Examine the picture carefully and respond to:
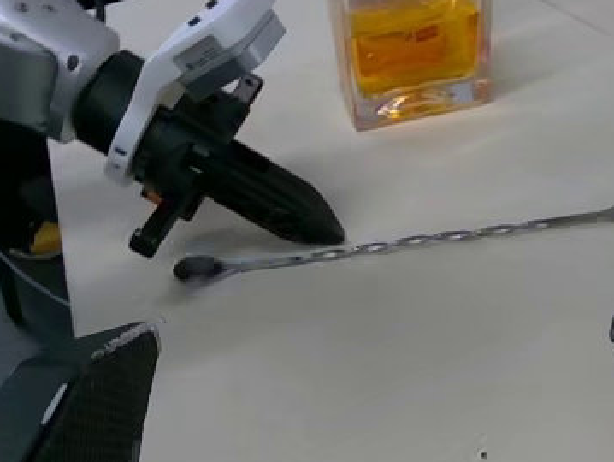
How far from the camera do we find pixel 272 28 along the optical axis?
0.990 ft

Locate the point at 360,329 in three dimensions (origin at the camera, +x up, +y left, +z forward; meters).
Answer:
(-0.045, -0.024, 0.299)

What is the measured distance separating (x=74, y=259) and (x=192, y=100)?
121 mm

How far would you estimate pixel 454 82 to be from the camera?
0.41m

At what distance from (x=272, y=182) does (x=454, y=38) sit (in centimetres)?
14.8

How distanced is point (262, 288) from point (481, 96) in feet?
0.64

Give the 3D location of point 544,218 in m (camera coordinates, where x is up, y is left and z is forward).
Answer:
(0.006, -0.120, 0.336)

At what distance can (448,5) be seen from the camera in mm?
386

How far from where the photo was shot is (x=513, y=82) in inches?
17.52

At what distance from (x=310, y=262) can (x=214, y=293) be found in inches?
1.98

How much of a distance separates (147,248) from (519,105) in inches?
9.65

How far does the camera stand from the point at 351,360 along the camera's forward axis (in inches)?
11.29

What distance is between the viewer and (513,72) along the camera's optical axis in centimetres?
45.4

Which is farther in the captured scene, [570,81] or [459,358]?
[570,81]

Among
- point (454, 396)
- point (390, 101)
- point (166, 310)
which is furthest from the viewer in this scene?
point (390, 101)

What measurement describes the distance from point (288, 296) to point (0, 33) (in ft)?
0.56

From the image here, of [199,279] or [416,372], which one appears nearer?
[416,372]

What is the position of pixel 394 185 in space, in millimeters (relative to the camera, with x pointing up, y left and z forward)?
(25, -49, 377)

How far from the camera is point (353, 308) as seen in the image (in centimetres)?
30.9

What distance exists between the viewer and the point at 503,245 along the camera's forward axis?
32.5cm

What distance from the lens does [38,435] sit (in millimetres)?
63

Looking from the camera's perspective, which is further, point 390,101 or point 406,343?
point 390,101

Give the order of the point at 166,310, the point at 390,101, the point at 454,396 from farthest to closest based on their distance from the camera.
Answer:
the point at 390,101
the point at 166,310
the point at 454,396
